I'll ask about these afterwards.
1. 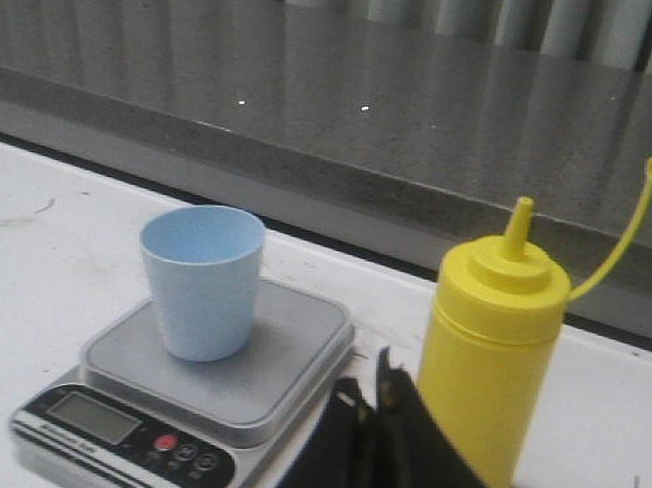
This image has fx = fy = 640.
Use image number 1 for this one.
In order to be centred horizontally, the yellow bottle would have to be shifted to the left.
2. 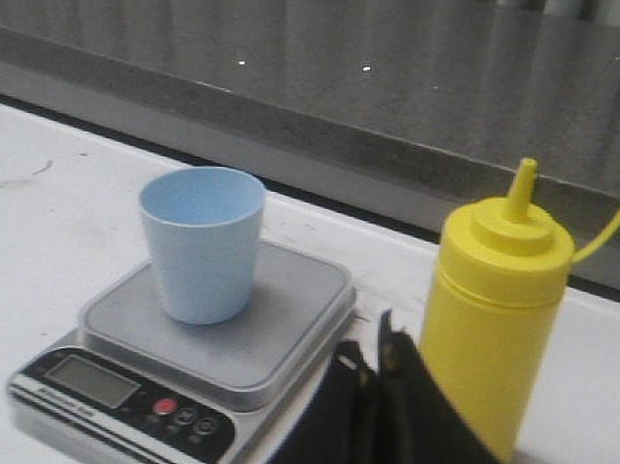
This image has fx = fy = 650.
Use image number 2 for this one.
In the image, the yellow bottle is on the right.
